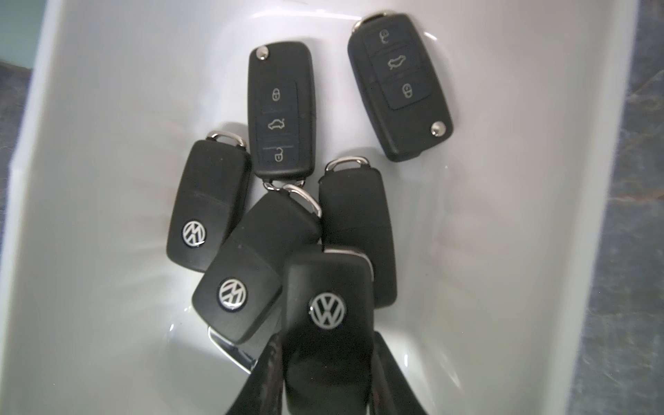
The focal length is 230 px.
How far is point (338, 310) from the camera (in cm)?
7.7
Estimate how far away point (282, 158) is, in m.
0.11
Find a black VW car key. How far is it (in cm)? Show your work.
Location: (329, 323)
Edge pixels: (282, 330), (372, 330)
Apparent span = 372 − 282 = 90 px
True span ≈ 3.1 cm
Depth = focal length × true span / apparent span = 230 × 3.1 / 90 = 7.9 cm
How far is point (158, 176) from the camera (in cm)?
11.3
